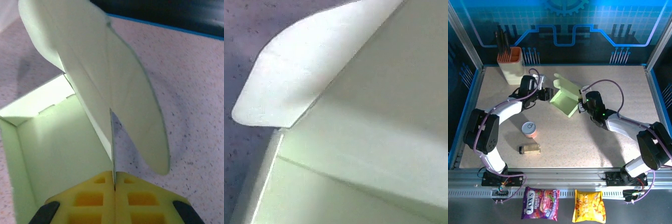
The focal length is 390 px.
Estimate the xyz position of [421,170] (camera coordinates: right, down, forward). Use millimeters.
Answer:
(42, 29, 204)

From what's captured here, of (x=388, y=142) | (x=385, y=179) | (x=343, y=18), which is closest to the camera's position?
(x=343, y=18)

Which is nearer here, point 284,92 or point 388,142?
point 284,92

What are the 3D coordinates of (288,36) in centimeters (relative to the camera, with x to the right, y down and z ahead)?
(-1.4, -2.2, 11.5)

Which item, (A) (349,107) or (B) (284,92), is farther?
(A) (349,107)

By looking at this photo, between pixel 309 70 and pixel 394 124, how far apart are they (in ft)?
0.17

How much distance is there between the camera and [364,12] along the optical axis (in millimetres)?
116

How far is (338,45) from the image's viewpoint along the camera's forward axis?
12.8 cm

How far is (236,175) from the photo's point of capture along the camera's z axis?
233 mm

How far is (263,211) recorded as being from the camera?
21.4 cm

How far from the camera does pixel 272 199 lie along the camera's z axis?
0.22 m

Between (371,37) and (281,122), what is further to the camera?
(281,122)

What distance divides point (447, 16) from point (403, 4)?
0.043 ft

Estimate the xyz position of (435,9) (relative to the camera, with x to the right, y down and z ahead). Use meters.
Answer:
(0.027, -0.028, 0.118)

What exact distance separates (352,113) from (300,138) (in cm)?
4.3

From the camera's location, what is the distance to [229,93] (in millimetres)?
259

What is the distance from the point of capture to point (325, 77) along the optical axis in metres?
0.15

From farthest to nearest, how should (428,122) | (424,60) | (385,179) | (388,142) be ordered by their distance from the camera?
(385,179) > (388,142) > (428,122) > (424,60)

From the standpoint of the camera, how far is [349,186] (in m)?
0.25

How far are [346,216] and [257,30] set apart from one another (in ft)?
0.51

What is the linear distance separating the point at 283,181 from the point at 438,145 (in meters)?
0.09

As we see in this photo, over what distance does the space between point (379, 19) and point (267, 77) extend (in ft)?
0.13

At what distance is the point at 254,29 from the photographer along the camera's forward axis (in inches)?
11.75
